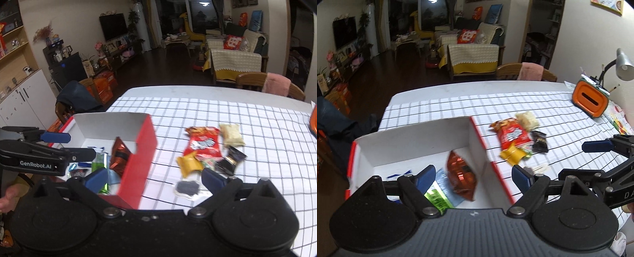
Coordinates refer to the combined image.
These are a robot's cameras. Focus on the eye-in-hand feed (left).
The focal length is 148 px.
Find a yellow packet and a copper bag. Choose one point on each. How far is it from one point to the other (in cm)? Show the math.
Yellow packet: at (189, 165), depth ~ 33.7 cm
Copper bag: at (119, 156), depth ~ 31.6 cm
Gap in the image plane ~ 16.1 cm
Depth gap = 33.7 - 31.6 = 2.1 cm
Distance = sqrt(gap in the image plane**2 + depth gap**2) = sqrt(16.1**2 + 2.1**2) = 16.2 cm
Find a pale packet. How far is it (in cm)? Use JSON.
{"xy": [230, 134], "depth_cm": 35.3}
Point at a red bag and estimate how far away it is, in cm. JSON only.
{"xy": [204, 143], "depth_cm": 36.6}
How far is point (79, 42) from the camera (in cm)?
217.8
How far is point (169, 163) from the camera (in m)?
0.376
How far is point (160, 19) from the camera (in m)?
3.712
